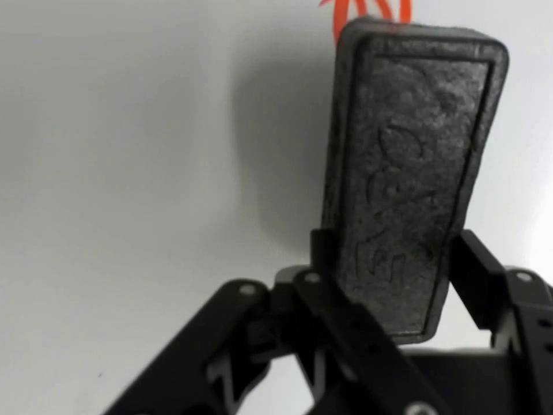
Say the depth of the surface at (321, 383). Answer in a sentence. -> From the lens, the surface at (321, 383) is about 4.1 in away.
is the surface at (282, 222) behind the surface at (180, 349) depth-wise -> Yes.
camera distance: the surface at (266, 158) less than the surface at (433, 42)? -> No.
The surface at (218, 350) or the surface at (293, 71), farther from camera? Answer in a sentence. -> When the surface at (218, 350) and the surface at (293, 71) are compared by camera distance, the farther is the surface at (293, 71).
